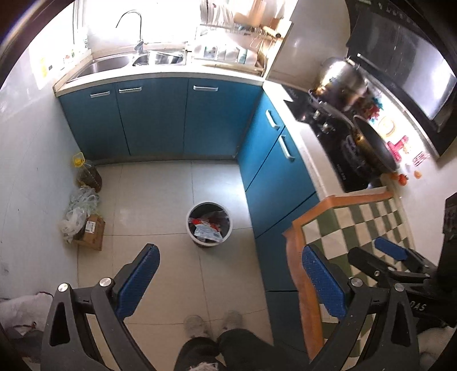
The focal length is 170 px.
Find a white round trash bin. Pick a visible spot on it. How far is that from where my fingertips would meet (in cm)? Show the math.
Where the fingertips would meet: at (228, 238), depth ~ 13.1 cm
White round trash bin: at (227, 217), depth ~ 94.1 cm
Ahead = object depth - fingertip depth = 94.1 - 13.1 = 81.0 cm
Right of the fingertips ~ -0.4 cm
Down from the fingertips ~ 9.6 cm
Straight-line distance = sqrt(ahead**2 + right**2 + down**2) = sqrt(81.0**2 + (-0.4)**2 + 9.6**2) = 81.6 cm
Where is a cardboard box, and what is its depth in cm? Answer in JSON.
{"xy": [92, 233], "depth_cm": 79.7}
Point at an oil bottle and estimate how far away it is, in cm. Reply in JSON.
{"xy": [88, 177], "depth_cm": 91.4}
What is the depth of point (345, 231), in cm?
42.4
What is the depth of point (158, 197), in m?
1.17
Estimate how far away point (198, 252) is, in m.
1.05
